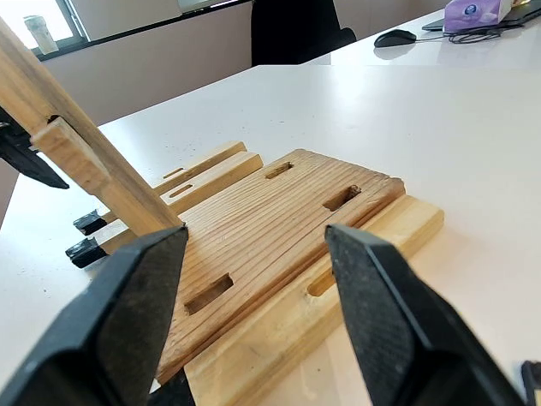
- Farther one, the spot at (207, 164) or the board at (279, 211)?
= spot at (207, 164)
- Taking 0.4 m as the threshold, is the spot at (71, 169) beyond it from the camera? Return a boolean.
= false
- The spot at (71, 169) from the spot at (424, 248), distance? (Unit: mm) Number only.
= 241
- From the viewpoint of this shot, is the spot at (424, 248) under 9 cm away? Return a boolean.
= false
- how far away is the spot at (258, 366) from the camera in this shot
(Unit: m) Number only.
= 0.119
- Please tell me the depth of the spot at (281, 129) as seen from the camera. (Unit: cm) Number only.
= 43.0
